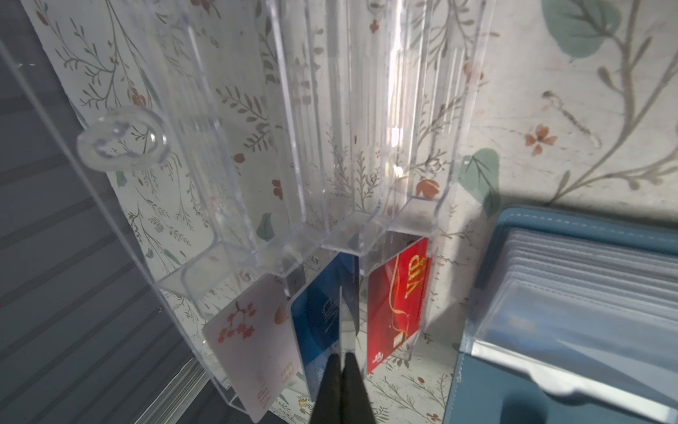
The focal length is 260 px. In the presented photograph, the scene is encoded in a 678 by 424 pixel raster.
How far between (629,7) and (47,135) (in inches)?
17.48

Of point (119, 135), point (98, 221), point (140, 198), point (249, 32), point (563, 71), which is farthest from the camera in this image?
point (98, 221)

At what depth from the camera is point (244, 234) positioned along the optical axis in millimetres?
231

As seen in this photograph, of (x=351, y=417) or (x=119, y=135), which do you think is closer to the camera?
(x=351, y=417)

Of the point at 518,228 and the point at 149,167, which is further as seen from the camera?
the point at 149,167

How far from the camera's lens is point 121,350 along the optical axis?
16.64 inches

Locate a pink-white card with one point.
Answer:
[250, 349]

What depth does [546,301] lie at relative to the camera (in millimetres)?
107

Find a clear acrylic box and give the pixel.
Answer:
(331, 108)

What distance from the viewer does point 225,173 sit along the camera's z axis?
0.20 meters

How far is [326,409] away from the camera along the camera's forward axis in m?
0.07

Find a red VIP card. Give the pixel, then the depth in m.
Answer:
[397, 305], 0.144 m

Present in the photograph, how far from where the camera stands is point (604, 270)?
0.10 meters

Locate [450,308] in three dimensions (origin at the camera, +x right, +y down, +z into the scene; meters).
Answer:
(0.075, 0.061, 0.172)

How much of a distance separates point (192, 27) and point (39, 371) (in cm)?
44.8

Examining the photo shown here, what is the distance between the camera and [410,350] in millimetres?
207

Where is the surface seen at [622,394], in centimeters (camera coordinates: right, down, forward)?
(14.4, 8.7, 12.8)

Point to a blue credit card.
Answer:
(316, 308)

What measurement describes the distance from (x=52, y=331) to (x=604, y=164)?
54.5cm

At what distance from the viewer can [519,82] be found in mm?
101

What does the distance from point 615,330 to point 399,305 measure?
88 mm
